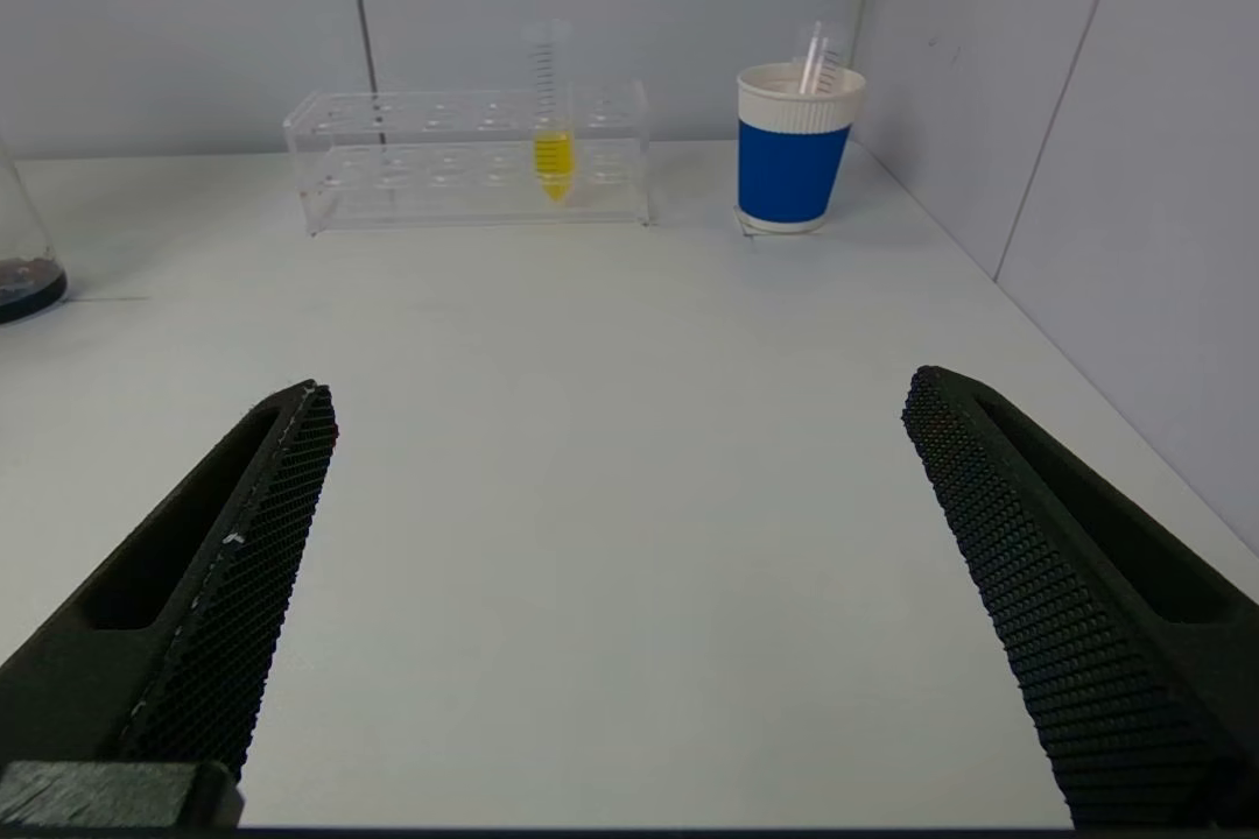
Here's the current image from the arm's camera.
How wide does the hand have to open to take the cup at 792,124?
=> approximately 0.063m
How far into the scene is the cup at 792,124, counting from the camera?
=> approximately 0.451m
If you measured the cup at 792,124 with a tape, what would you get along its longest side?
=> approximately 0.104m
